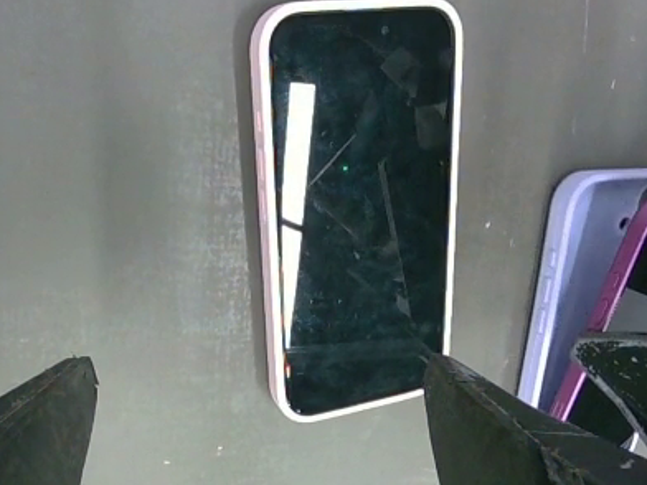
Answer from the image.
Query: closer one? pixel [12, 63] / pixel [515, 233]
Result: Pixel [12, 63], I think.
Query: need distance pixel [25, 33] to the pink-cased phone located at [357, 208]
Answer in m.
Result: Around 0.121 m.
Query: Can you tell me whether pixel [25, 33] or the pink-cased phone located at [357, 208] is closer to the camera?
Result: Pixel [25, 33] is in front.
